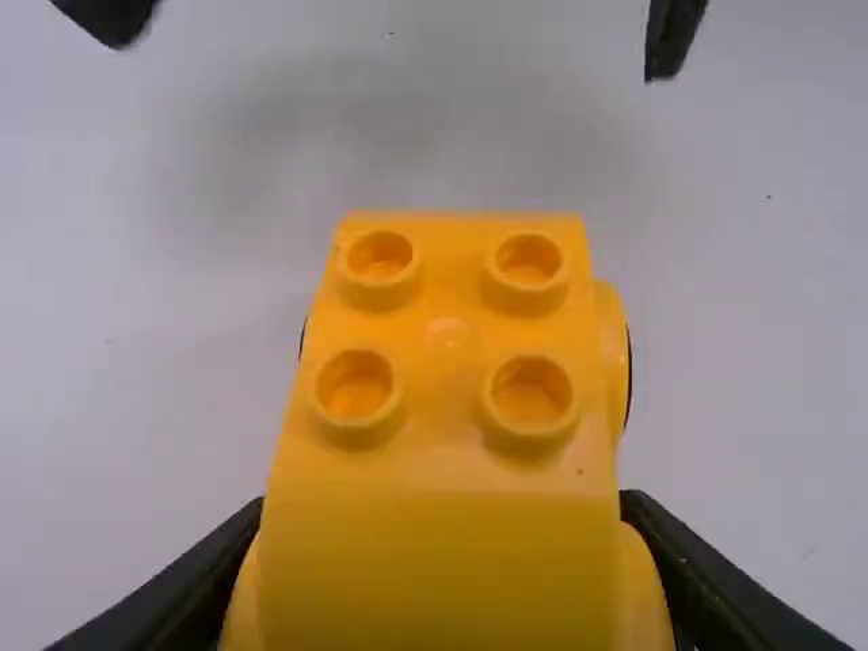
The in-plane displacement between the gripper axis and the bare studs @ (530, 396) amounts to 0.4 in to the right and 1.3 in up.
